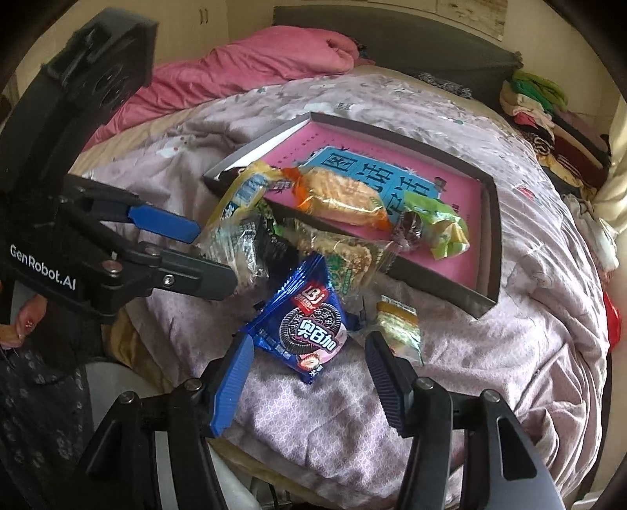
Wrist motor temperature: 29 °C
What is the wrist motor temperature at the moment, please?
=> It is 29 °C.
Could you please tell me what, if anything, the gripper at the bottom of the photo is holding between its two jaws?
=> The gripper's jaws are open and it isn't holding anything.
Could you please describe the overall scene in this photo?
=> The photo shows a bed with rumpled covers, with an assortment of wrapped items gathered on and around a shallow framed tray. Black robotic parts with blue pads reach into view from the left and the bottom. Behind them are a dark headboard, some pink bedding and a stack of folded clothes.
From the camera's point of view, which is nearer: the small yellow-green packet located at (398, 321) or the orange-wrapped cake located at (336, 195)? Tell me briefly.
=> Should be the small yellow-green packet.
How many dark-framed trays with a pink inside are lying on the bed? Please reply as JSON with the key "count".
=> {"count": 1}
